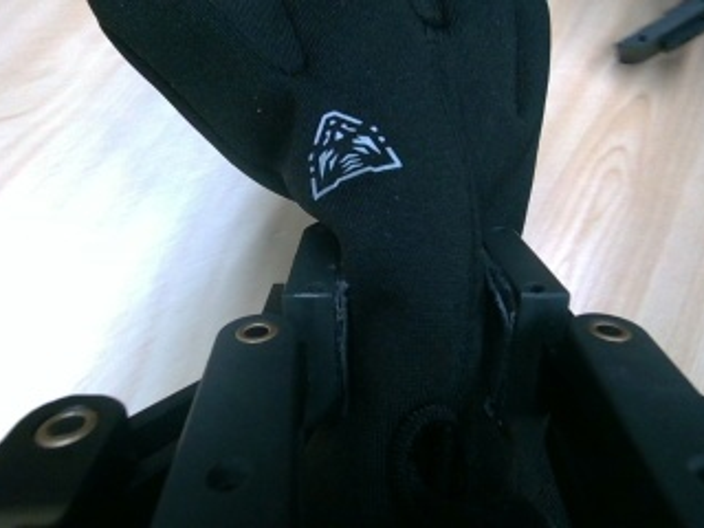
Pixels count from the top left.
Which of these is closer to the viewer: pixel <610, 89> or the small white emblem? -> The small white emblem
